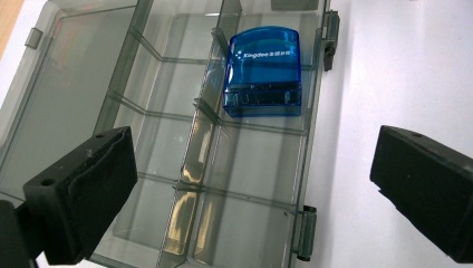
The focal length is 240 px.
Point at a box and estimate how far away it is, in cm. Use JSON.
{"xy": [167, 139], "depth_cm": 18.4}
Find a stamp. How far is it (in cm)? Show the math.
Position in the image: (263, 70)
Opposite edges: (262, 27), (262, 116)
Apparent span = 116 - 27 = 89 px
Physical span ~ 6.1 cm
Depth = focal length * physical span / apparent span = 240 * 6.1 / 89 = 16.4 cm
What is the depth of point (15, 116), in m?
0.23
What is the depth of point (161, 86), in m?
0.20
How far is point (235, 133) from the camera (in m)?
0.17
